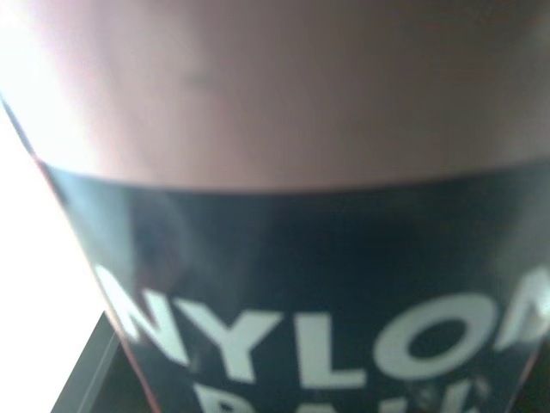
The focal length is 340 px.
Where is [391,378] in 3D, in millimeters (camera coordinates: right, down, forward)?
(28, 42, 80)

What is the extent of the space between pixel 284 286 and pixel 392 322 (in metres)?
0.025

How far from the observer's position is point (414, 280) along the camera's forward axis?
0.060m

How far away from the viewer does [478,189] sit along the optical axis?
0.170 ft

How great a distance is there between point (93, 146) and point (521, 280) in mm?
87

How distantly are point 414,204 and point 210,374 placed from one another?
0.067 m

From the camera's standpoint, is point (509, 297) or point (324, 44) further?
point (509, 297)

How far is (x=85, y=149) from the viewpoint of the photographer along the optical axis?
6.3 centimetres

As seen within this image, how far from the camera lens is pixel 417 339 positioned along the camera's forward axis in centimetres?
7.4

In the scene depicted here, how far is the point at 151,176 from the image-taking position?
60mm

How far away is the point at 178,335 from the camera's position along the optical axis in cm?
7.5

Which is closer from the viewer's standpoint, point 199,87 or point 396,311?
point 199,87

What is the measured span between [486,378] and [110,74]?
0.382ft

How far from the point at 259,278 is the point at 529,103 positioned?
5.0cm

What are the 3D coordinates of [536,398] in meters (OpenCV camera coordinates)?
(0.077, 0.057, 0.098)

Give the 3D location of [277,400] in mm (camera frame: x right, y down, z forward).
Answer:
(0, 41, 70)

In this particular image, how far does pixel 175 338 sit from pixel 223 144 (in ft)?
0.151

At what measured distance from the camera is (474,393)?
0.094 m

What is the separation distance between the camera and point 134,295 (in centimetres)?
7.7

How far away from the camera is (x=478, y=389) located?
3.70 inches
